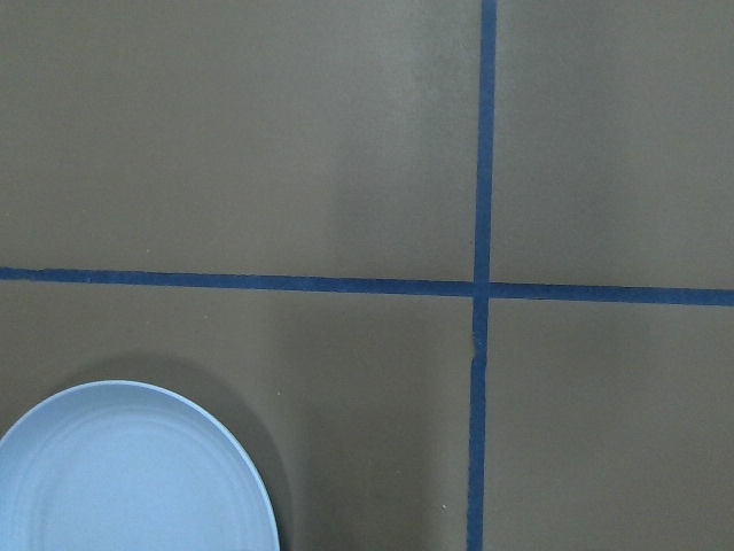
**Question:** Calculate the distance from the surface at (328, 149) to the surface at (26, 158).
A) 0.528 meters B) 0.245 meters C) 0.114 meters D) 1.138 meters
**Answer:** B

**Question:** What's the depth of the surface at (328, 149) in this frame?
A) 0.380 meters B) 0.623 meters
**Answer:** A

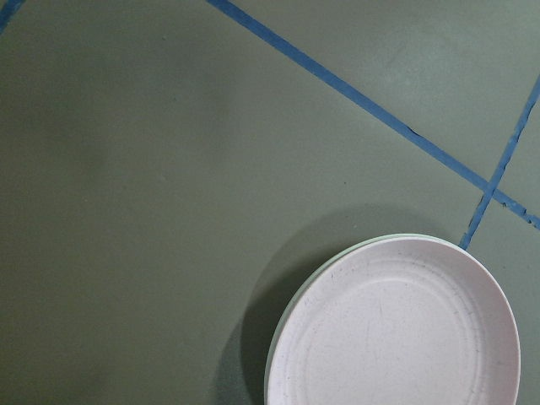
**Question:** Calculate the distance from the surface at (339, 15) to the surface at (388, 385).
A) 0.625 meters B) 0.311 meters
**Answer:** B

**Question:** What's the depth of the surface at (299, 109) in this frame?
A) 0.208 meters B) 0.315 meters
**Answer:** B

